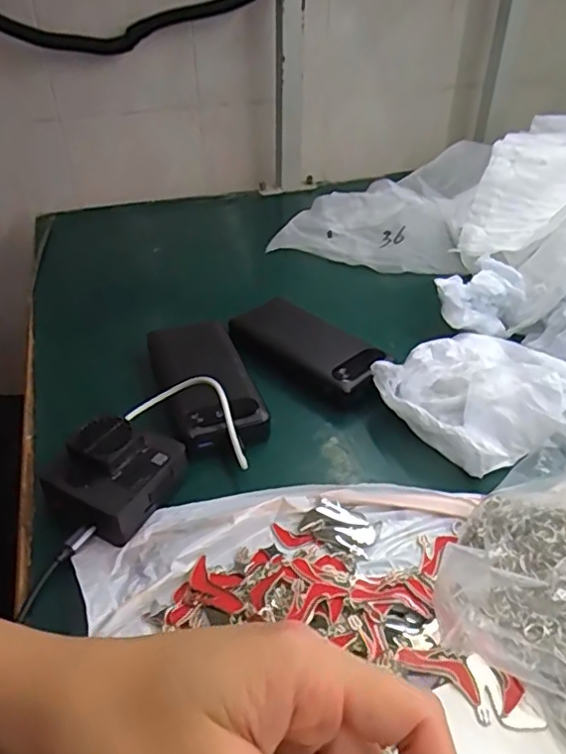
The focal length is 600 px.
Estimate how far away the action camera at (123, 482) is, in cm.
42.2
